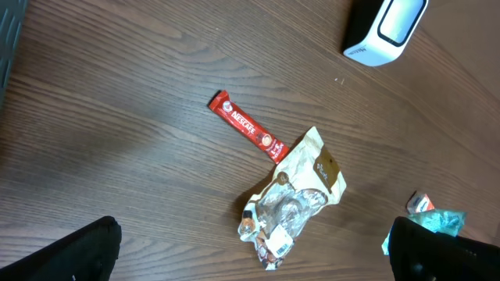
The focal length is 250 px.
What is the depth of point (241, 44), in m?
0.374
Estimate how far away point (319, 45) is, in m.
0.437
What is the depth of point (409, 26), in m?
0.417
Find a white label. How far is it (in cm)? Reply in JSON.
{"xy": [280, 241], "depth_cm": 41.7}
